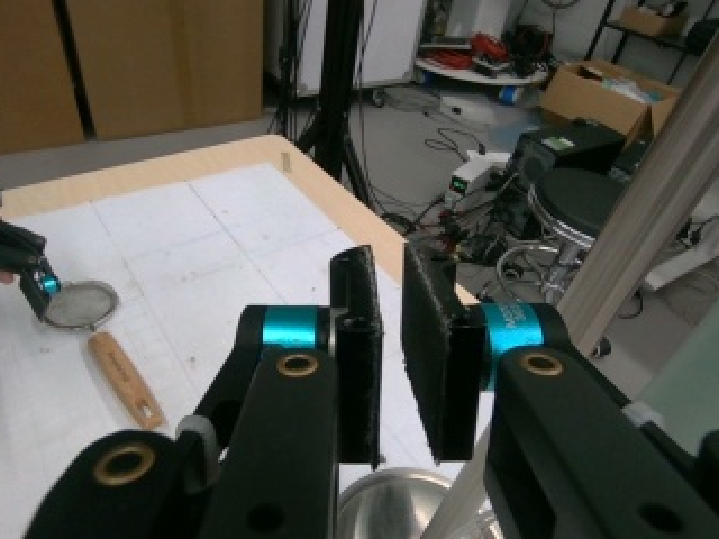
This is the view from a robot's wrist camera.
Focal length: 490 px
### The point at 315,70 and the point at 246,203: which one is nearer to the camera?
point at 246,203

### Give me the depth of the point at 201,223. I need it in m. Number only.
0.62

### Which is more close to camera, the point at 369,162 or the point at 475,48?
point at 369,162

